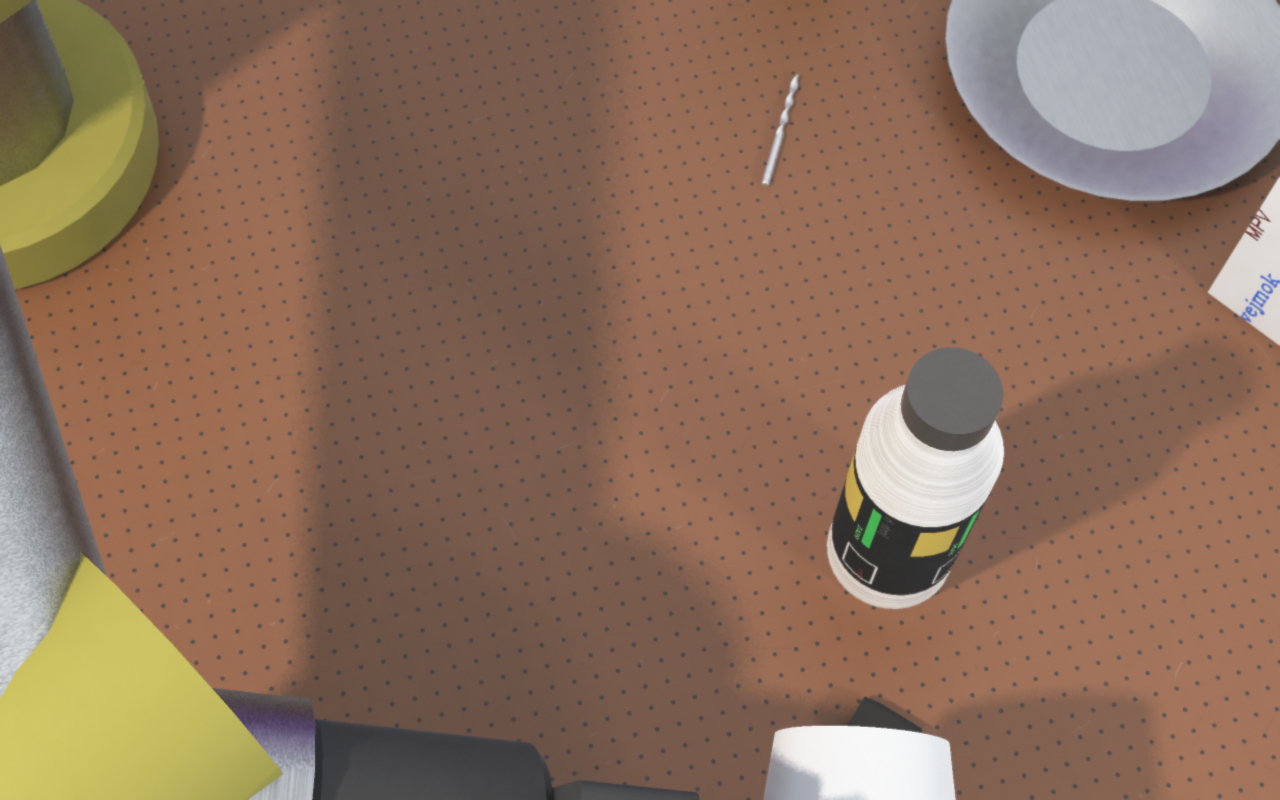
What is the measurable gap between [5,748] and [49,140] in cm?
33.4

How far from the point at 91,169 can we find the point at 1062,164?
387mm

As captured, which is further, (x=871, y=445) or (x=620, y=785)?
(x=871, y=445)

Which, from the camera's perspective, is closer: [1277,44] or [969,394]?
[969,394]

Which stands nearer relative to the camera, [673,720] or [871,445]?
[871,445]

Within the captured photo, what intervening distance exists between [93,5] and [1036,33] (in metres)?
0.404

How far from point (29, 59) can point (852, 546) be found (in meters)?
0.348

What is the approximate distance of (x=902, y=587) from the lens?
2.216ft

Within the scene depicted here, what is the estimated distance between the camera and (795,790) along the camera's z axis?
0.556m

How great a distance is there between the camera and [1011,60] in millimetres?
799

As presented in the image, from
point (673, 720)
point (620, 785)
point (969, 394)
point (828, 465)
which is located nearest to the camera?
point (620, 785)

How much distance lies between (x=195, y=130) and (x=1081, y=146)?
36.7cm

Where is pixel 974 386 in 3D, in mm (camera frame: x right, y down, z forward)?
(104, -4, 584)

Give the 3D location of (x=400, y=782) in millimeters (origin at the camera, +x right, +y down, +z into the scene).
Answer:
(-64, 103, 504)

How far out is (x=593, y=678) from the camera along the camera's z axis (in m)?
0.682

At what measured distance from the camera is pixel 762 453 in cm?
72.2

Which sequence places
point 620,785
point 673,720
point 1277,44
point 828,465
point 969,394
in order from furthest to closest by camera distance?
point 1277,44, point 828,465, point 673,720, point 969,394, point 620,785

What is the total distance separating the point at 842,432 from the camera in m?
0.727

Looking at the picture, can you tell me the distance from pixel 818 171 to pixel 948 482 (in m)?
0.216

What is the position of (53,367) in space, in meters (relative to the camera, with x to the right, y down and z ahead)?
(-0.228, -0.013, 0.729)

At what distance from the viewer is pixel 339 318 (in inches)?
29.22

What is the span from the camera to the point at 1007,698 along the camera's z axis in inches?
26.89

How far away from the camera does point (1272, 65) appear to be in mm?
790
